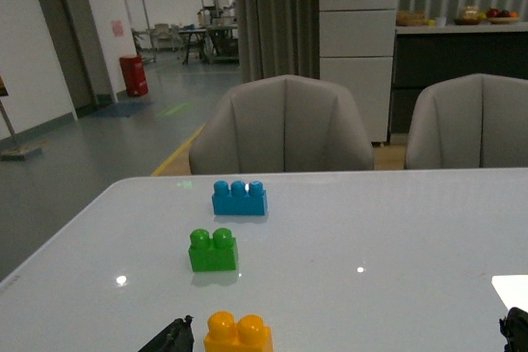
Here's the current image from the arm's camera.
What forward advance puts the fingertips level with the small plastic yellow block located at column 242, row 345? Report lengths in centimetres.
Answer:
19.8 cm
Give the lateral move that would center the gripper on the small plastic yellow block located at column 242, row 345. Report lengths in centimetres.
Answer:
7.0 cm left
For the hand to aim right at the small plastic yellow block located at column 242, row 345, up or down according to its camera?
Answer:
down
